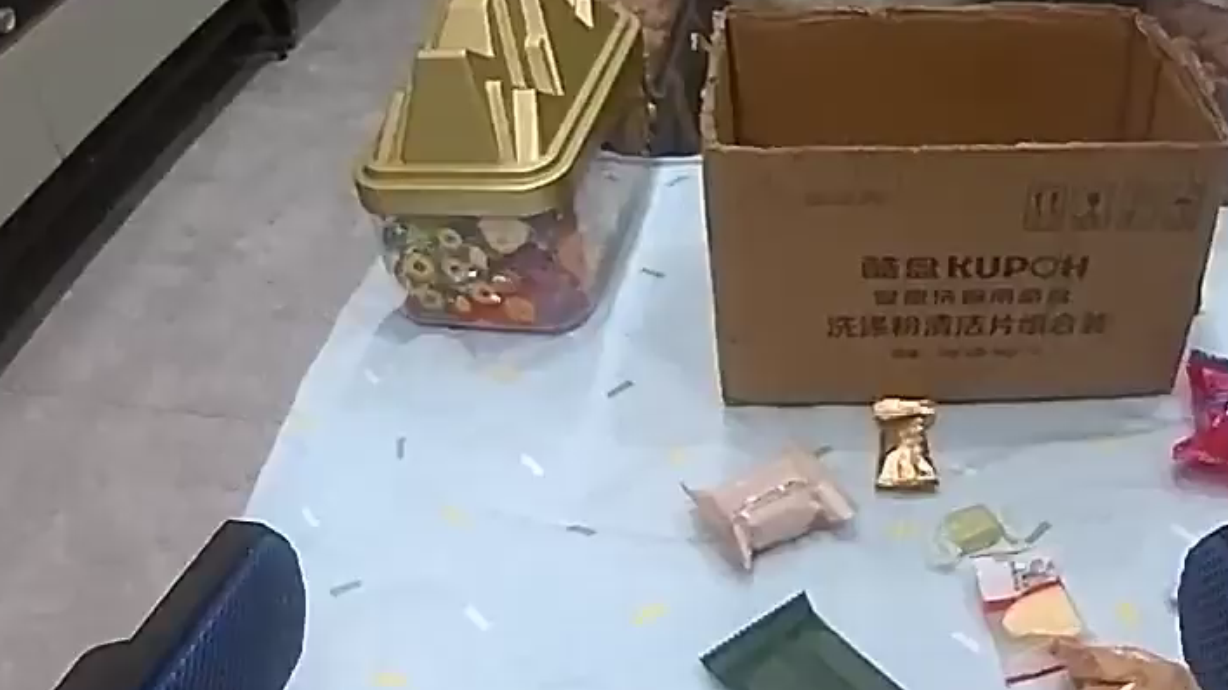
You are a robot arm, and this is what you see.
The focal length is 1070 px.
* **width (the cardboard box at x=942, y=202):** 23.0 cm
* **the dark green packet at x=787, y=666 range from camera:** 40.4 cm
